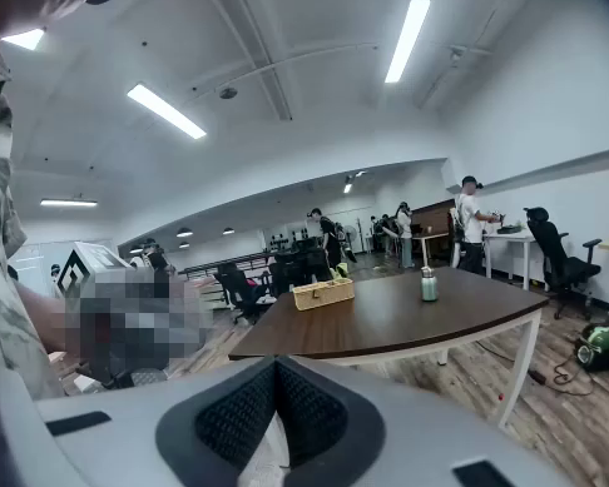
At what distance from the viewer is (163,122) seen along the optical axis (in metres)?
2.655

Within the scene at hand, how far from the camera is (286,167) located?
140.63 inches

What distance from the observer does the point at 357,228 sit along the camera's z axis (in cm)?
650.9

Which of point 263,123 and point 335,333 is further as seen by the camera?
point 263,123

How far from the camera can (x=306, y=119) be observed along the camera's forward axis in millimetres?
3467

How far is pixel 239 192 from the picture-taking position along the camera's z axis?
12.052 ft

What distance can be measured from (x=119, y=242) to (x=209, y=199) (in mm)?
3468

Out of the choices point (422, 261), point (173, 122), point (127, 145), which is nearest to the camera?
point (173, 122)

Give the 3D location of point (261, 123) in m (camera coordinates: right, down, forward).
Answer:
(-0.800, -2.456, 3.498)

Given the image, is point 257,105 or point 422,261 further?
point 422,261

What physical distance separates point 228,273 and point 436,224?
498.2 cm

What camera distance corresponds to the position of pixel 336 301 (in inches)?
39.80

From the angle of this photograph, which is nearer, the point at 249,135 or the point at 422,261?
the point at 249,135

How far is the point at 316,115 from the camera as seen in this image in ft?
11.307

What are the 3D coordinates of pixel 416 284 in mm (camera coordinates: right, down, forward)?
(651, 222, 1017)

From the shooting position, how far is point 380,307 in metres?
0.829

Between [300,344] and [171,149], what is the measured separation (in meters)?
4.699

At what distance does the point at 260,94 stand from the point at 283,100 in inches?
18.06

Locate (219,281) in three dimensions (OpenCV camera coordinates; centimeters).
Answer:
(-129.5, 56.6, 267.6)

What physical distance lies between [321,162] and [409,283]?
3023 mm

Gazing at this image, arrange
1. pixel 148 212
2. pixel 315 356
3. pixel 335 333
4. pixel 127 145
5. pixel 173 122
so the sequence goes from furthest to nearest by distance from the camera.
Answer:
pixel 148 212 > pixel 127 145 > pixel 173 122 > pixel 335 333 > pixel 315 356

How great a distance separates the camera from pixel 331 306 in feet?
3.150

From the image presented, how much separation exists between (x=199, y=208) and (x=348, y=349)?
420.1cm
